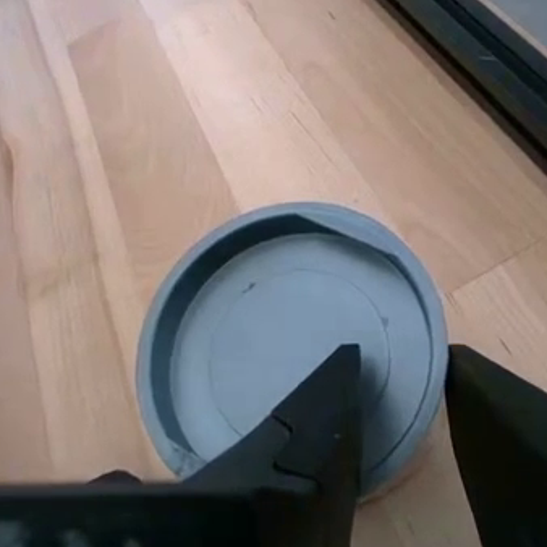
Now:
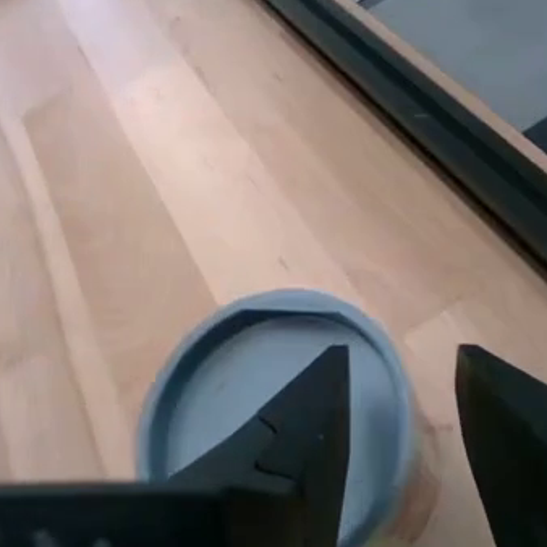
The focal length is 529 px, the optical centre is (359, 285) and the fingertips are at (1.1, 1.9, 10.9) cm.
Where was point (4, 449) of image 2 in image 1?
[35, 376]
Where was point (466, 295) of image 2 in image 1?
[524, 251]
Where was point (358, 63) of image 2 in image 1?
[420, 1]
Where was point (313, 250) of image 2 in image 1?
[360, 194]
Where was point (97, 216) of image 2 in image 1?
[138, 148]
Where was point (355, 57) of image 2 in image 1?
out of view
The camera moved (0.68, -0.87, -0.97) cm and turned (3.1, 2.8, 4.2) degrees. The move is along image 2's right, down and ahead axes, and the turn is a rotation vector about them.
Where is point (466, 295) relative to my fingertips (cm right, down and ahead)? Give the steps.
Match in image 1: (524, 251)
Lens distortion: small
Corrected for the turn = (524, 251) rotated by (-3.1, -2.8, -4.2) degrees = (494, 269)
Disparity in x = 494 − 466 = 28 px
Pixels from centre = 494 − 359 = 135 px
Depth = (focal length × move right − pixels from centre × move ahead) / disparity = (529 × 0.68 − 135 × (-0.97)) / 28 = (359.72 − (-130.95)) / 28 = 490.67 / 28 = 17.5 cm
Right of the camera = (x − centre x) × depth / focal length = (466 − 359) × 17.5 / 529 = 3.5 cm
Down from the camera = (y − centre y) × depth / focal length = (295 − 285) × 17.5 / 529 = 0.3 cm
Offset = (right, down, depth) − fingertips = (3.5, 0.3, 17.5) − (1.1, 1.9, 10.9) = (2.4, -1.6, 6.6) cm
Is that point where the fingertips would close? no
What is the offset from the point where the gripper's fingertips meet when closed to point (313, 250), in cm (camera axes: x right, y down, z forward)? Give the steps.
Match in image 1: (360, 194)
Lens distortion: small
Corrected for the turn = (360, 194) rotated by (-3.1, -2.8, -4.2) degrees = (329, 224)
Disparity in y = 224 − 250 = -26 px
Pixels from centre = 224 − 285 = -61 px
Depth = (focal length × move down − pixels from centre × move ahead) / disparity = (529 × (-0.87) − (-61) × (-0.97)) / (-26) = (-460.23 − 59.17) / (-26) = -519.4 / (-26) = 20.0 cm
Right of the camera = (x − centre x) × depth / focal length = (313 − 359) × 20.0 / 529 = -1.7 cm
Down from the camera = (y − centre y) × depth / focal length = (250 − 285) × 20.0 / 529 = -1.3 cm
Offset = (right, down, depth) − fingertips = (-1.7, -1.3, 20.0) − (1.1, 1.9, 10.9) = (-2.8, -3.2, 9.1) cm
Is that point where the fingertips would close? no
